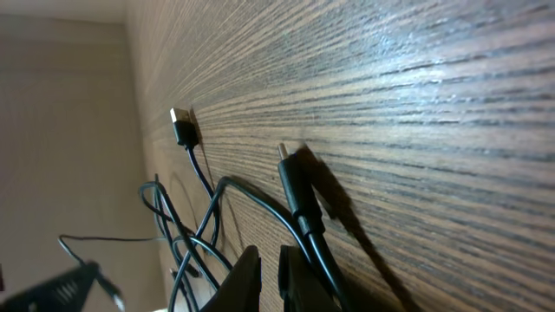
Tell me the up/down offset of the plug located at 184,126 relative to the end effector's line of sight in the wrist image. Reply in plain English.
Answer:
It's 1.0 centimetres up.
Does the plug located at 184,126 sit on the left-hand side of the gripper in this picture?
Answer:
Yes.
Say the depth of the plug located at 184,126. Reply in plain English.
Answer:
That's 18.7 centimetres.
